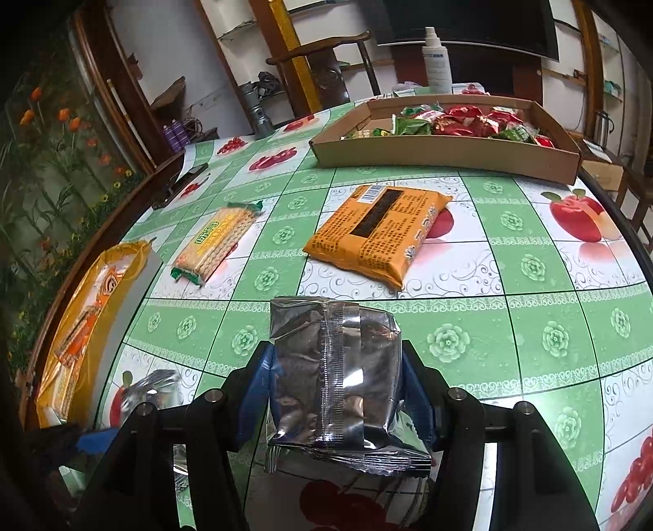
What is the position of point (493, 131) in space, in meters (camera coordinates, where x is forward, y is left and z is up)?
(0.200, -0.179, 0.166)

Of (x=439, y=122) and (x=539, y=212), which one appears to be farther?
(x=439, y=122)

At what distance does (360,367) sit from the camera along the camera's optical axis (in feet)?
0.316

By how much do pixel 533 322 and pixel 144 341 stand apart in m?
0.310

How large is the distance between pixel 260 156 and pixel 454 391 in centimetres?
47.0

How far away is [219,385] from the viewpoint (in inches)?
5.55

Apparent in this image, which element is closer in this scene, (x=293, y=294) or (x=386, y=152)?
(x=293, y=294)

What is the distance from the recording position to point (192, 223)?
312mm

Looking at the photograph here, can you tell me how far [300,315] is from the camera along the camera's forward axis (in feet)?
0.393

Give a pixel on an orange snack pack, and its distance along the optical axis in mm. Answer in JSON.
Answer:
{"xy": [378, 237], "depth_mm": 157}

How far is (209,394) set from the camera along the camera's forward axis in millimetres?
74

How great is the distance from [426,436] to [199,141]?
1.798 m

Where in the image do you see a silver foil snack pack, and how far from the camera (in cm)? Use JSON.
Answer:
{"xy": [335, 376], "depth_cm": 9.4}

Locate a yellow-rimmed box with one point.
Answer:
(82, 327)

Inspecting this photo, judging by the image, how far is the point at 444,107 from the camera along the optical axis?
30.1cm

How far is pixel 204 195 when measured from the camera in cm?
37.5

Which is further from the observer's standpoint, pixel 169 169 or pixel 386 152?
pixel 169 169

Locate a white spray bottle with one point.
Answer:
(436,61)

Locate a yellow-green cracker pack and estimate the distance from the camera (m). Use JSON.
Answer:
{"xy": [216, 241], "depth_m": 0.215}

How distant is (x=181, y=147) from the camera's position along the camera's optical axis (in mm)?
1215

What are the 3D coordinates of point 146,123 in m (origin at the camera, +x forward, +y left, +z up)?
(1.012, 1.176, 0.999)

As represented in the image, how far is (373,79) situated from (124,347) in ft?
3.835
